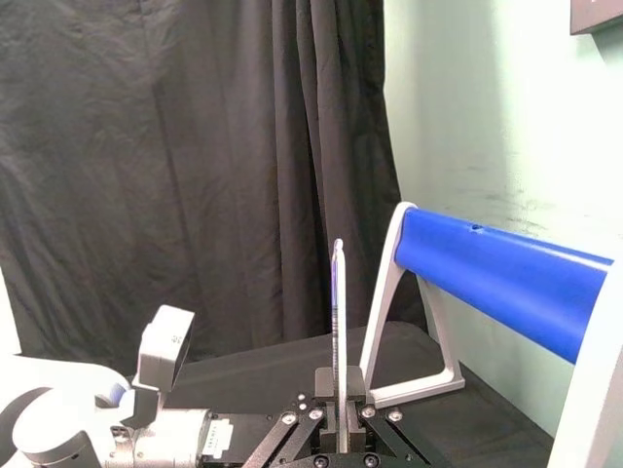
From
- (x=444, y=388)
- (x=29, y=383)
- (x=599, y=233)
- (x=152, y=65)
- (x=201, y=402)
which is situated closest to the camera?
(x=29, y=383)

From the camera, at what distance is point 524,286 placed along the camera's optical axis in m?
0.285

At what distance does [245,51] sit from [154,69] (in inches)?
11.08

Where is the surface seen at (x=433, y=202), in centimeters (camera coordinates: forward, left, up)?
(113.8, -35.1, 11.2)

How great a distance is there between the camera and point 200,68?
1.098 metres

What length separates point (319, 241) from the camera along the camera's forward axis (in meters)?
1.055

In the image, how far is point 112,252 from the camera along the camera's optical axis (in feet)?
4.105

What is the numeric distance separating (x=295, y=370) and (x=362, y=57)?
0.728 meters

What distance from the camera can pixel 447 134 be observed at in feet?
3.329

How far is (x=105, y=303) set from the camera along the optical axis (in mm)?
1296

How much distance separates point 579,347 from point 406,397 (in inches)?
13.02

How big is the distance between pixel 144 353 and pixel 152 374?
2.0 cm

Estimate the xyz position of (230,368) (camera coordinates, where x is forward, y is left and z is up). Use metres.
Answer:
(0.665, 0.148, -0.222)

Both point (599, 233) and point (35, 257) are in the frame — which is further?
point (35, 257)

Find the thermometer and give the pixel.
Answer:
[336,293]

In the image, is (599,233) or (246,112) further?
(246,112)

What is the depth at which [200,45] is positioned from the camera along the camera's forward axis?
1.082 meters

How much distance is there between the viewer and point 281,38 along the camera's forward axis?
948mm
